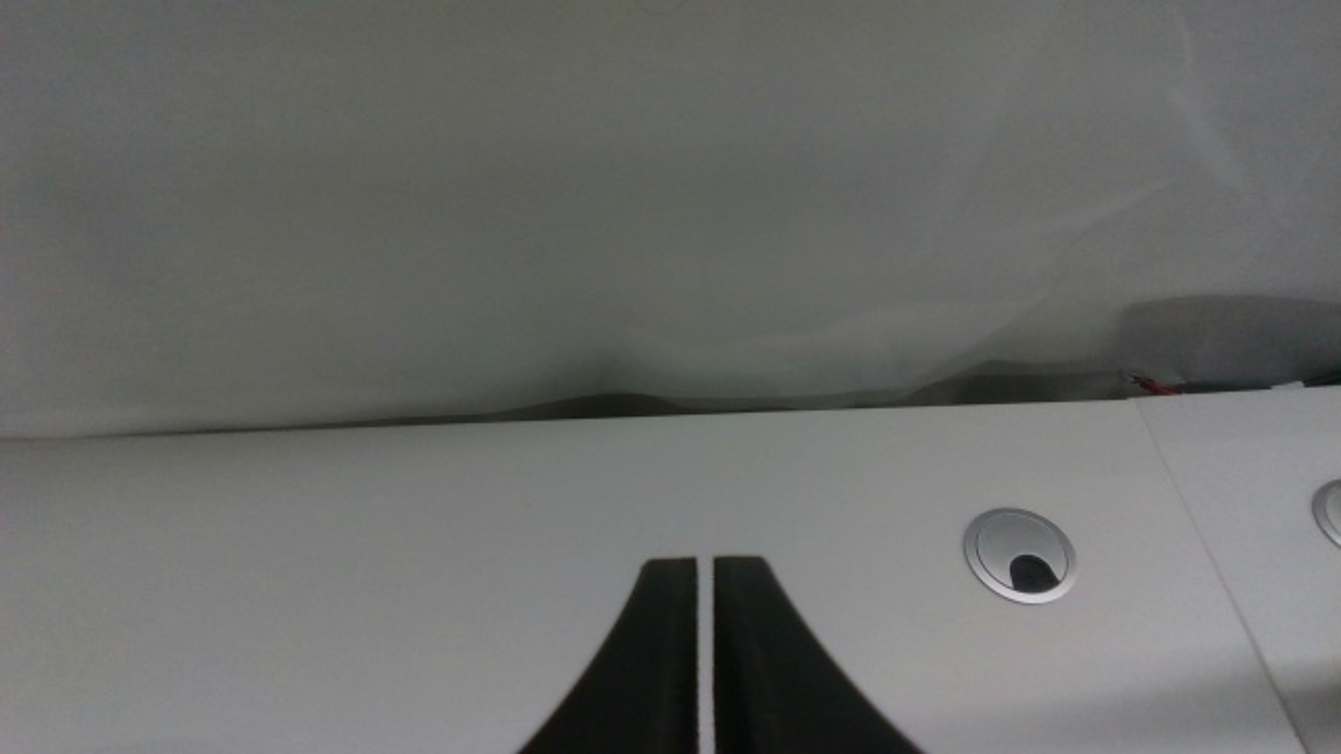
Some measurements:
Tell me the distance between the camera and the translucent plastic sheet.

44 cm

